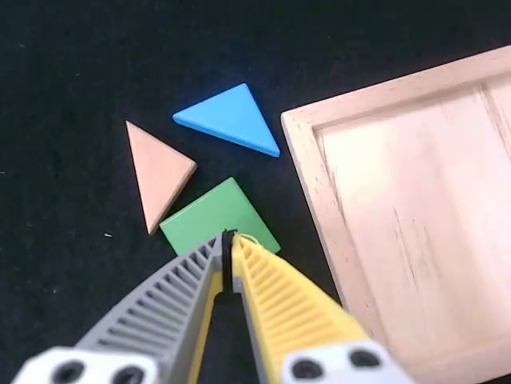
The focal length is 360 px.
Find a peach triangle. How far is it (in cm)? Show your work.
Pixel: (156, 171)
Opposite edges: (136, 178), (196, 165)
Size in pixels = √((196 - 136)² + (178 - 165)²) = 61 px
True size ≈ 2.5 cm
Depth = focal length × true size / size in pixels = 360 × 2.5 / 61 = 14.8 cm
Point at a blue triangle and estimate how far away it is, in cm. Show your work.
Pixel: (227, 120)
Opposite edges: (225, 139), (244, 83)
Size in pixels = √((244 - 225)² + (139 - 83)²) = 59 px
True size ≈ 2.5 cm
Depth = focal length × true size / size in pixels = 360 × 2.5 / 59 = 15.3 cm
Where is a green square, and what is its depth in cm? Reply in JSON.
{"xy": [216, 218], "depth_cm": 14.3}
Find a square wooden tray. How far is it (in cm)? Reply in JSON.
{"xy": [307, 132], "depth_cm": 15.0}
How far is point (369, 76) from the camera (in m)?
0.159
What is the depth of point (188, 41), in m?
0.165
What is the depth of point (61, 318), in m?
0.148
